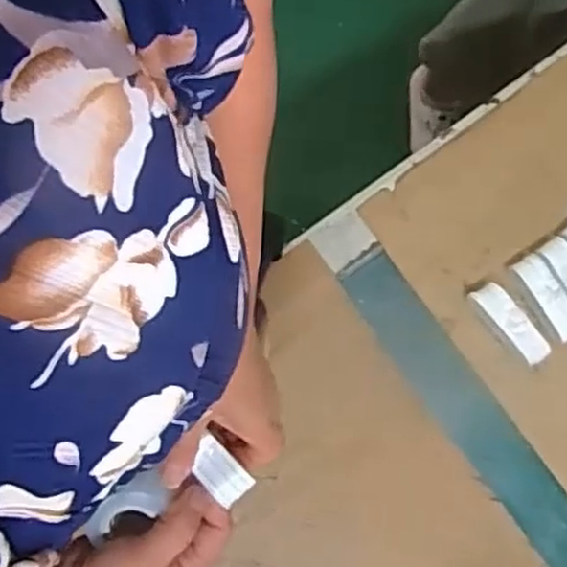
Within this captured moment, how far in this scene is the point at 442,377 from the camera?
2.116 ft

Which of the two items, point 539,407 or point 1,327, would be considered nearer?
point 1,327

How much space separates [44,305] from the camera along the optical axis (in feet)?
0.67

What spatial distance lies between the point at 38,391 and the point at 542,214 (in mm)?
544

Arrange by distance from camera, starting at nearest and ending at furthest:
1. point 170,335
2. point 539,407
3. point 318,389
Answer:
point 170,335 → point 318,389 → point 539,407

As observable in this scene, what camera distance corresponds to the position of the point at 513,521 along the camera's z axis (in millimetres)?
648

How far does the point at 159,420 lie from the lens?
0.29 metres

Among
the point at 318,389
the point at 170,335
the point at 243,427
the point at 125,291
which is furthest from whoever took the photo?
the point at 318,389

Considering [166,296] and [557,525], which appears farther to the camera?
[557,525]

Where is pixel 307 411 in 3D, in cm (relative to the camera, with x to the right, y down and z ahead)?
(2.0, 10.7, 63.7)

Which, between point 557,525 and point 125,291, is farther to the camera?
point 557,525

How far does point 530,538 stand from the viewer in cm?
64.9

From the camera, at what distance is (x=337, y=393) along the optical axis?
25.19 inches

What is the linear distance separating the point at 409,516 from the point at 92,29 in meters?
0.56

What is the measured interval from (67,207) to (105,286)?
0.111 feet

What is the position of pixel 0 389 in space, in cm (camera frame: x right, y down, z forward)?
(-8.2, 3.0, 21.3)

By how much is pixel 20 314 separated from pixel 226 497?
11.25 inches

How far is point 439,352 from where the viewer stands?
65.0 centimetres

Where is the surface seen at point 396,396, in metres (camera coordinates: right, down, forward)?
(0.096, 0.095, 0.643)

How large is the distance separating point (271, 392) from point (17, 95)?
1.043 ft

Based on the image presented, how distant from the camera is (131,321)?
243mm

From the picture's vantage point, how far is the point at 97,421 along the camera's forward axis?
0.859 ft

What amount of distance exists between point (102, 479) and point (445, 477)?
415mm
